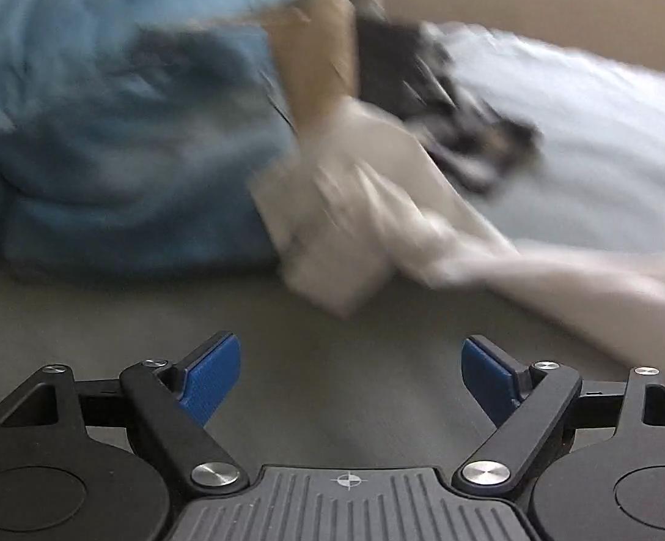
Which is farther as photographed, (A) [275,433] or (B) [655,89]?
(B) [655,89]

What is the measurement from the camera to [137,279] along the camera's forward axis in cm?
28.0

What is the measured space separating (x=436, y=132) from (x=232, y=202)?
0.664ft

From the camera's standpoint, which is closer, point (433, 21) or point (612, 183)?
point (612, 183)

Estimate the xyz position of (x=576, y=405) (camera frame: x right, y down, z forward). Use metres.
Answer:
(0.050, 0.029, 0.083)

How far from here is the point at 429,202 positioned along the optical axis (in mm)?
298

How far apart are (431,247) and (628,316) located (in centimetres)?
12.4

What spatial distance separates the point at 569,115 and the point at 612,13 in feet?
3.249

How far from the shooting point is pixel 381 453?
0.205 metres

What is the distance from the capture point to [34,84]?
30.5 centimetres

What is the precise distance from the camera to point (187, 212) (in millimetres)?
279

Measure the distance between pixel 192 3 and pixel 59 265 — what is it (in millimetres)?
364

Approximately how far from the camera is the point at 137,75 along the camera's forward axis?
1.083ft

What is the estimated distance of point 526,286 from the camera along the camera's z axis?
0.818 feet

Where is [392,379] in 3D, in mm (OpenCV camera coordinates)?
(31, 57, 236)

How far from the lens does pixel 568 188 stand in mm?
350

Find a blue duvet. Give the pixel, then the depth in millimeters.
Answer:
(13, 75), 302 millimeters

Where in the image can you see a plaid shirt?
(471, 136)

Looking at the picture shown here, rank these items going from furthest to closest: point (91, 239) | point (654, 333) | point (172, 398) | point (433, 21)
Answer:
point (433, 21)
point (91, 239)
point (654, 333)
point (172, 398)
